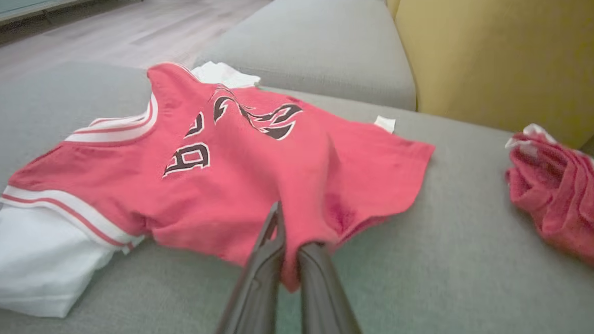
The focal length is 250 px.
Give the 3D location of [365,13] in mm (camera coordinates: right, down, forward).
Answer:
(261, -586, 1008)

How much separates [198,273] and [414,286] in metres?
0.163

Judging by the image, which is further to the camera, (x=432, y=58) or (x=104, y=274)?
(x=432, y=58)

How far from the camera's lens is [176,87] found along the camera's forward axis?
13.22 inches

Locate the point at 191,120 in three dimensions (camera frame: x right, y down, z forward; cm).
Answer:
(-12.4, -5.5, 29.4)

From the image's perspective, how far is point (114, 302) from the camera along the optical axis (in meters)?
0.162

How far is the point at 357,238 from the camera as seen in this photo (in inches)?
8.22

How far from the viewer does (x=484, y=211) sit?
246 millimetres

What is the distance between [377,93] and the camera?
0.575 m

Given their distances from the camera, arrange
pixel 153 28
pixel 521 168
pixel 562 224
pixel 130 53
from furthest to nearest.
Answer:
pixel 153 28
pixel 130 53
pixel 521 168
pixel 562 224

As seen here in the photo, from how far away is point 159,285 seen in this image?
17.2 centimetres

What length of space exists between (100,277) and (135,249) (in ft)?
0.098

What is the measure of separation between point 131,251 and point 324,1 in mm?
1227

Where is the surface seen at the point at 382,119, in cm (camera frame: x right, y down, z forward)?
(12.1, -6.8, 36.9)

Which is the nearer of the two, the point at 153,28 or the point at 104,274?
the point at 104,274

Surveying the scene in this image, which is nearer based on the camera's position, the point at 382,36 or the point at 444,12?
the point at 444,12

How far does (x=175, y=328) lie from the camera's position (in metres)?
0.154

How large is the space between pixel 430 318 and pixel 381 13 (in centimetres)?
120.7

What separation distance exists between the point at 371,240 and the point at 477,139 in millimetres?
260

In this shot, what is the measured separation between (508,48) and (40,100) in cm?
73.6

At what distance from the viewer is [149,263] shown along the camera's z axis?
18.2 centimetres

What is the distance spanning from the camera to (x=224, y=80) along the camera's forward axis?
1.358 feet

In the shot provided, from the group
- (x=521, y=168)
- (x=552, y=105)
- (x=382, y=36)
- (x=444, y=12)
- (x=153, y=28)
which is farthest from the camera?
(x=153, y=28)
